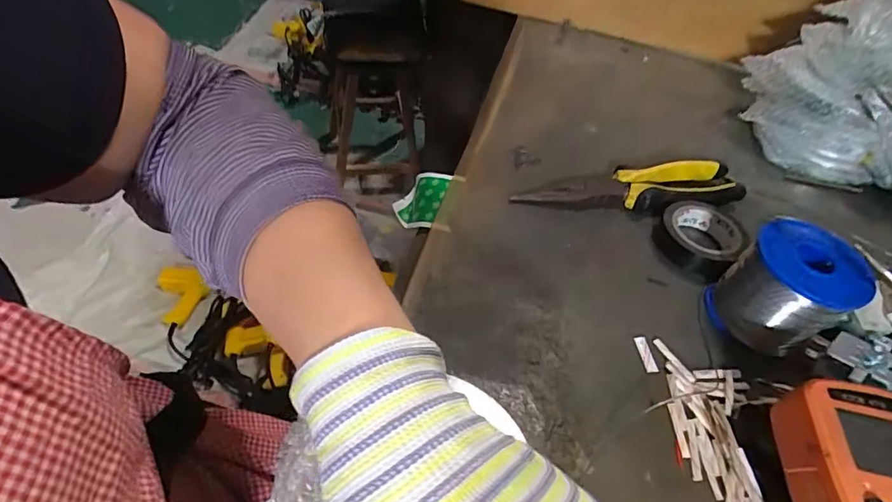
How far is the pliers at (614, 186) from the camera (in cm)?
38.3
